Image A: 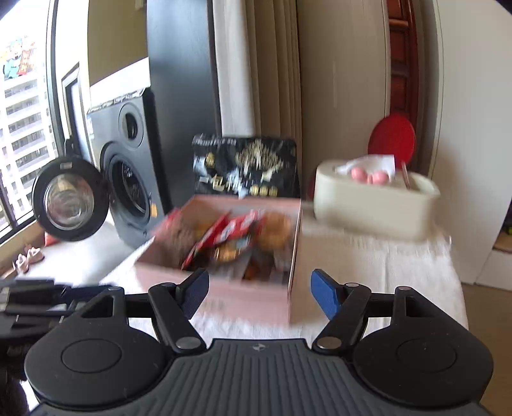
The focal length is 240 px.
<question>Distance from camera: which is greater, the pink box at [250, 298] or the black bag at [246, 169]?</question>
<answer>black bag</answer>
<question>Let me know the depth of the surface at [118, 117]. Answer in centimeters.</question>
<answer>79.1</answer>
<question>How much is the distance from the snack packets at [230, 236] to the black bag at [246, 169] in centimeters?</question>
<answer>19.9</answer>
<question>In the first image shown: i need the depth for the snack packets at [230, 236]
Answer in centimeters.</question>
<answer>30.7</answer>
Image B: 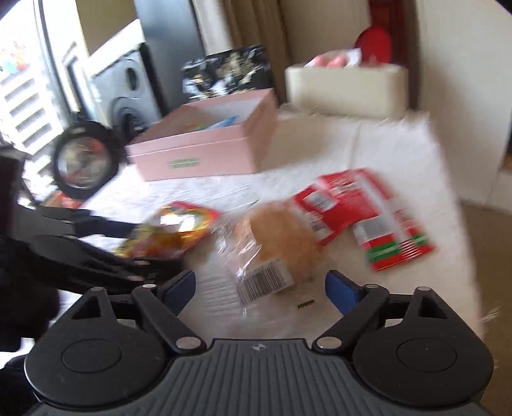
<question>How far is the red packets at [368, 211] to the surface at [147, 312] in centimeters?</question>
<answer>19.1</answer>
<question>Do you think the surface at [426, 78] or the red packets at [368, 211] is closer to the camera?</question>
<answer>red packets at [368, 211]</answer>
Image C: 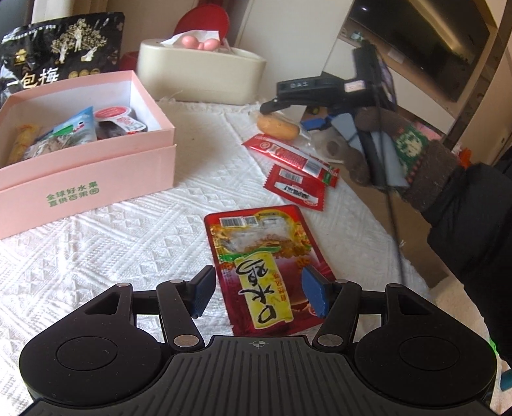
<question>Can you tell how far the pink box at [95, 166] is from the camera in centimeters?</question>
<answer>15.9</answer>
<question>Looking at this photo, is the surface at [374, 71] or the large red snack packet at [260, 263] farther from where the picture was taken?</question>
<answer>surface at [374, 71]</answer>
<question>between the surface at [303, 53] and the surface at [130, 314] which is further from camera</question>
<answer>surface at [303, 53]</answer>
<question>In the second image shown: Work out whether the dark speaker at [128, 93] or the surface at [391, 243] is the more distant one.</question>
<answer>dark speaker at [128, 93]</answer>
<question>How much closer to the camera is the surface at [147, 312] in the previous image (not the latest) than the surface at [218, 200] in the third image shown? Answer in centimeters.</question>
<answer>17.4</answer>
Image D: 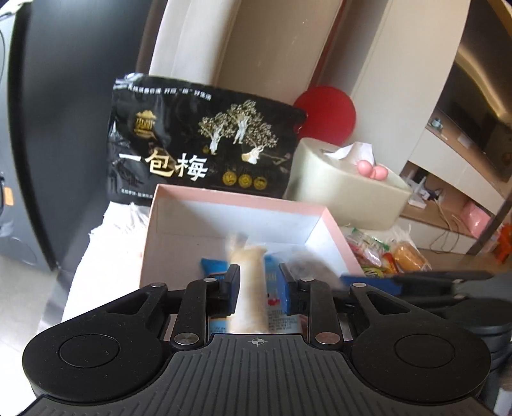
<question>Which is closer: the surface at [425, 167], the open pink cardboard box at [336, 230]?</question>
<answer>open pink cardboard box at [336, 230]</answer>
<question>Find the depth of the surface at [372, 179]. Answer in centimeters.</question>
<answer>33.6</answer>
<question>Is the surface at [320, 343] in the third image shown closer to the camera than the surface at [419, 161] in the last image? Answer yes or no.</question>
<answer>yes</answer>
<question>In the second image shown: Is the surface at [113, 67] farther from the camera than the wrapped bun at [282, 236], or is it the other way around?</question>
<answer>surface at [113, 67]</answer>
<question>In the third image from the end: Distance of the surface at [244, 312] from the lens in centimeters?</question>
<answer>16.3</answer>
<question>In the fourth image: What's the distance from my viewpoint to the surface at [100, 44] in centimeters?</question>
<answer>24.8</answer>
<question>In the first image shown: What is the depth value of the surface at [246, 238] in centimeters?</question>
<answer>29.7</answer>
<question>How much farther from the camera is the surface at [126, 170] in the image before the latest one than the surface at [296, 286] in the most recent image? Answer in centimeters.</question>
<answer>7.5</answer>
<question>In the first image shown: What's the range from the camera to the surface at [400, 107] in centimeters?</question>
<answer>90.9</answer>
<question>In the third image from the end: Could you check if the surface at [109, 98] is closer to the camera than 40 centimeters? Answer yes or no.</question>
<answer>no</answer>
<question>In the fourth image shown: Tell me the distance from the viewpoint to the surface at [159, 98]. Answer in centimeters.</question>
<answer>22.5</answer>
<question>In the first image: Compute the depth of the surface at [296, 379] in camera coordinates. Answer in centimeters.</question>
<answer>4.4</answer>
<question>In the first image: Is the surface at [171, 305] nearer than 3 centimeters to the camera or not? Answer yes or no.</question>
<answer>no</answer>
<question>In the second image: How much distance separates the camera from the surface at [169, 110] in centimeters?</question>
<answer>85.7</answer>
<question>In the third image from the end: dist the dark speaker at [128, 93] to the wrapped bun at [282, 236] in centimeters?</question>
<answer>106.8</answer>
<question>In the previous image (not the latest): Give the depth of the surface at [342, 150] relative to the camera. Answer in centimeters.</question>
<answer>27.9</answer>
